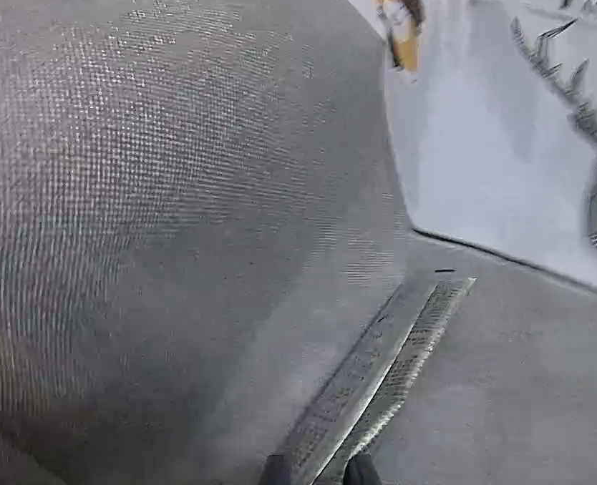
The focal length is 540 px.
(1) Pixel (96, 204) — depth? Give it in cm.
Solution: 9.7 centimeters
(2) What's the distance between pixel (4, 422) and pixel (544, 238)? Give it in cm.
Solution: 29.5 centimeters
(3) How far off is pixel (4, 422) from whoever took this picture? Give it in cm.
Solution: 7.8 centimeters
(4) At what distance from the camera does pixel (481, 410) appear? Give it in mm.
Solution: 201 millimeters
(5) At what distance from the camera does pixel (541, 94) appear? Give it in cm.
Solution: 35.3 centimeters
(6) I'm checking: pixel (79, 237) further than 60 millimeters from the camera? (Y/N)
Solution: Y
